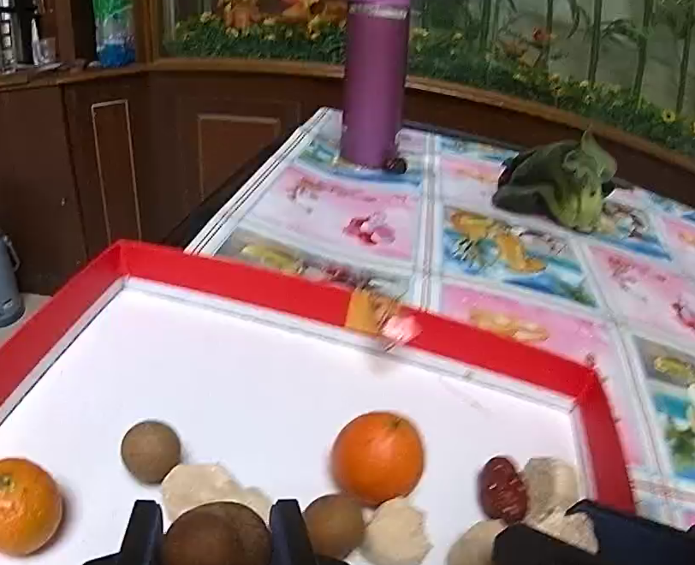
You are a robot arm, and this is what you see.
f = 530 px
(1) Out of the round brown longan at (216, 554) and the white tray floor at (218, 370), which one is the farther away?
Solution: the white tray floor
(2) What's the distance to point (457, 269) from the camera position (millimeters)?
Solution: 361 millimeters
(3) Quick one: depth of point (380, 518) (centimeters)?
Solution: 15.5 centimeters
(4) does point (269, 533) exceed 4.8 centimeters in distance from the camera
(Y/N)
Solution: Y
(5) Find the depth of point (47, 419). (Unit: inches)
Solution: 6.9 inches
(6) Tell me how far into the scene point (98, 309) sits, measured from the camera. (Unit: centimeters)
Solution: 23.6 centimeters
